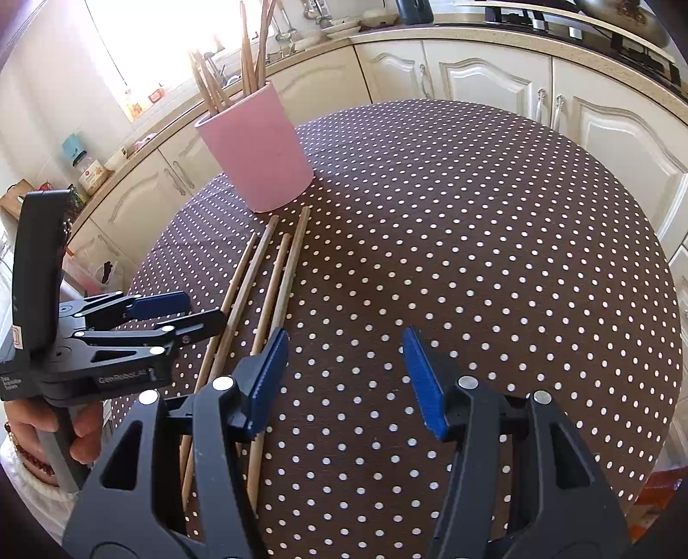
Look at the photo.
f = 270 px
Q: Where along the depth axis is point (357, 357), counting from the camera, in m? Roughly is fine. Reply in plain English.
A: Maybe 0.14m.
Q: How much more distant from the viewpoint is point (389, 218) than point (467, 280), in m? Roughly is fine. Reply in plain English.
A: It's 0.05m farther away.
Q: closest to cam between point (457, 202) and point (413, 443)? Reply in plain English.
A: Pretty sure it's point (413, 443).
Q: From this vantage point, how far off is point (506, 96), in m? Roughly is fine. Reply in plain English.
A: I'd estimate 0.46m.
